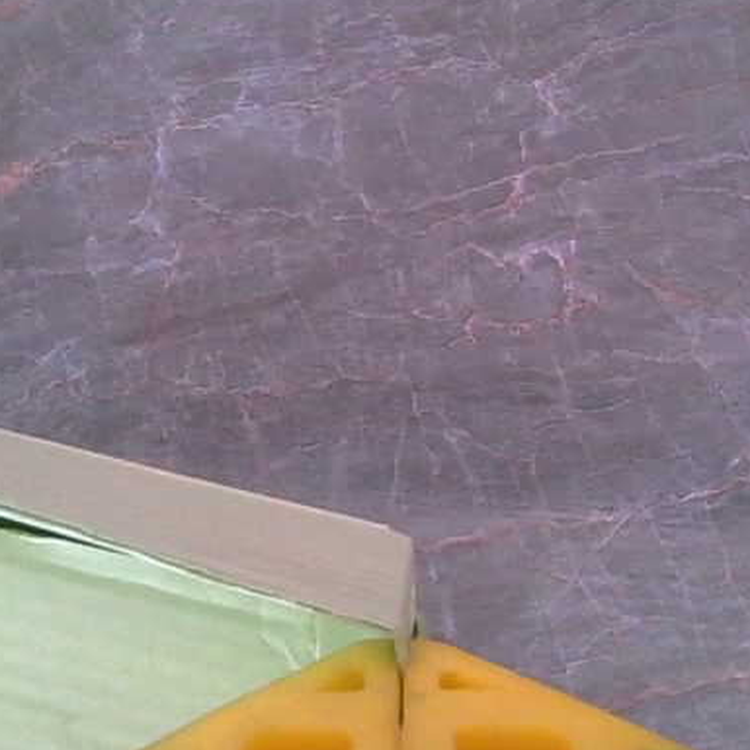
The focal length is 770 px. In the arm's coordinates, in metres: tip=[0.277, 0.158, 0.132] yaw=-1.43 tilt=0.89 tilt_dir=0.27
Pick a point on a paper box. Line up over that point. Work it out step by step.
Paper box: pixel (4, 590)
Spot straight below the gripper: (472, 710)
Error right in the image ≈ -0.061 m
Error up in the image ≈ 0.013 m
Image right, in the arm's axes = (cos(yaw), sin(yaw)) = (cos(-1.43), sin(-1.43)) = (0.140, -0.990)
Image up, in the arm's axes = (-sin(yaw), cos(yaw)) = (0.990, 0.140)
Move = error right · image right + error up · image up = -0.061 · (0.140, -0.990) + 0.013 · (0.990, 0.140) = (0.004, 0.062) m
Goal = tip + move = (0.277, 0.158) + (0.004, 0.062) = (0.281, 0.220) m
Distance to move = √(0.004² + 0.062²) = 0.062 m
Lined up before moving (within 0.02 m)? 0.062 ≥ 0.02, so no
